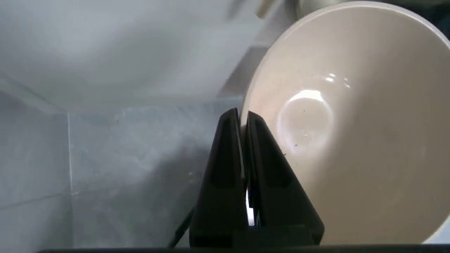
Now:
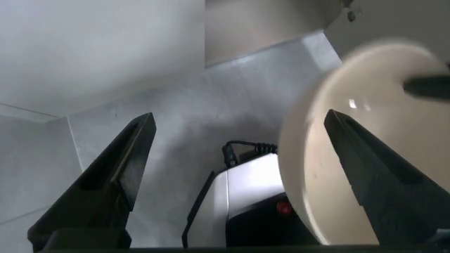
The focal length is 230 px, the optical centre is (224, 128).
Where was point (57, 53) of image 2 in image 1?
[114, 65]
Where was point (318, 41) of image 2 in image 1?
hidden
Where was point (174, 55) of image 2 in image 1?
[198, 84]
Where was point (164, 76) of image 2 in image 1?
[179, 98]
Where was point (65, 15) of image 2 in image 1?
[142, 43]
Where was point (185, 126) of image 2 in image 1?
[181, 144]
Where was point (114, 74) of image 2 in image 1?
[142, 89]
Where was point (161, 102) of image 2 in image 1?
[163, 118]
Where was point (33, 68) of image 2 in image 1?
[86, 72]
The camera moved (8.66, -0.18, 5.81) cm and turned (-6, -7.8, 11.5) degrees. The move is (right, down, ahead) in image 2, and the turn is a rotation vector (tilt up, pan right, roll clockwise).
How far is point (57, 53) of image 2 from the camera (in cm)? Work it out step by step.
In image 1: (114, 65)
Lens distortion: small
Corrected for the turn = (114, 65) rotated by (6, 7.8, -11.5) degrees = (135, 63)
Disparity in x = 135 − 57 = 78 px
Pixels from centre = 135 − 224 = -89 px
Depth = (focal length × move right − pixels from centre × move ahead) ÷ disparity = (230 × 8.66 − (-89) × 5.81) ÷ 78 = (1991.8 − (-517.09)) ÷ 78 = 2508.89 ÷ 78 = 32.2 cm
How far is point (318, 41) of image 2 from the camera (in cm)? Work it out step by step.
In image 1: hidden, so can't triangulate
Depth ≈ 78.6 cm
